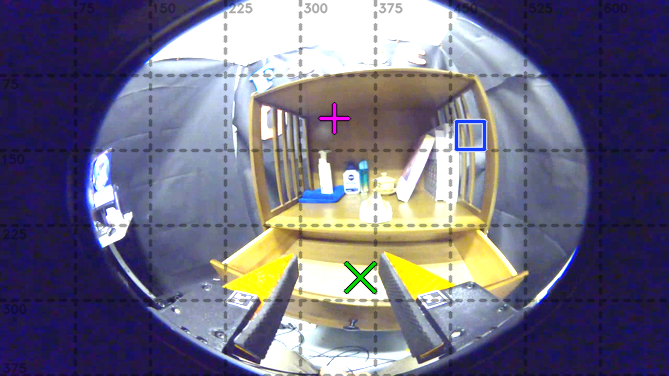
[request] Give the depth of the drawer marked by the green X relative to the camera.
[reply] About 33.3 cm from the camera.
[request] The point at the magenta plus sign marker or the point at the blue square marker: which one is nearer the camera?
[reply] Closer: the point at the blue square marker
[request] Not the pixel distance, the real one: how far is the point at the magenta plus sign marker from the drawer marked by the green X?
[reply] roughly 63.7 cm
